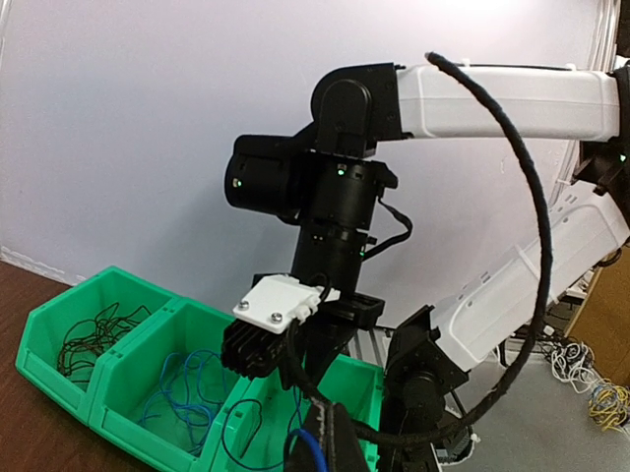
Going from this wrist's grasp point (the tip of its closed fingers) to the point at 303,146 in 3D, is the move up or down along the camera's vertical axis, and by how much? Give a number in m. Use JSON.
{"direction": "up", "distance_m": 0.130}

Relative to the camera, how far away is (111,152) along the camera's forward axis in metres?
0.41

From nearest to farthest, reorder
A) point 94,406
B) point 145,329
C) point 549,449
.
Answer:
point 94,406 < point 145,329 < point 549,449

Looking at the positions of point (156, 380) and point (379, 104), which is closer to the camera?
point (379, 104)

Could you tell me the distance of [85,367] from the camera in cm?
29.8

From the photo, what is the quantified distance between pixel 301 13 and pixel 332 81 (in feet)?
0.76

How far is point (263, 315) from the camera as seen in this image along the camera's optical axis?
196 mm

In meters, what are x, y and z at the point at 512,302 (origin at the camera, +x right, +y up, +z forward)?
(0.158, -0.047, 0.243)

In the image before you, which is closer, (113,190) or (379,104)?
(379,104)

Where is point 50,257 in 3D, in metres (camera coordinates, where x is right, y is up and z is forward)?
(-0.498, -0.021, 0.464)

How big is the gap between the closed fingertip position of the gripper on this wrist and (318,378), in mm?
174

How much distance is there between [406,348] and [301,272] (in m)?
0.12

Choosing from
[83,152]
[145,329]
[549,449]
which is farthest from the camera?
[83,152]

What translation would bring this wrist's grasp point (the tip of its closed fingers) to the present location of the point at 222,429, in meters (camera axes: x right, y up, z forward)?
(-0.078, -0.088, 0.128)

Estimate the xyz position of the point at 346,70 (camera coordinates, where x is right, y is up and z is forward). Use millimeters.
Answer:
(17, 129, 220)

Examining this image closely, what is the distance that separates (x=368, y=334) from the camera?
52.6cm

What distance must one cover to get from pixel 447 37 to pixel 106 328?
0.60m

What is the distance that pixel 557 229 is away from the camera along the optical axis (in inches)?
8.60

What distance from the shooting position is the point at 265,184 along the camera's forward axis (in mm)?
262

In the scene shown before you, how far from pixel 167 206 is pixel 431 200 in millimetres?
386

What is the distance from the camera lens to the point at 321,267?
0.817ft

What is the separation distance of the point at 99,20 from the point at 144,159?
237 mm

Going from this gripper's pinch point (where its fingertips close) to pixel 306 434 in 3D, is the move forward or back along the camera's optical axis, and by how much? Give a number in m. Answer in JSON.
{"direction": "back", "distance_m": 0.020}

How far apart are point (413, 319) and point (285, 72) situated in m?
0.34

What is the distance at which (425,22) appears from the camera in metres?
0.37

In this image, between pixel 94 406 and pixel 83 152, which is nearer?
pixel 94 406

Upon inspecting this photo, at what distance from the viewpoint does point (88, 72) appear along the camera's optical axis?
36.1 cm
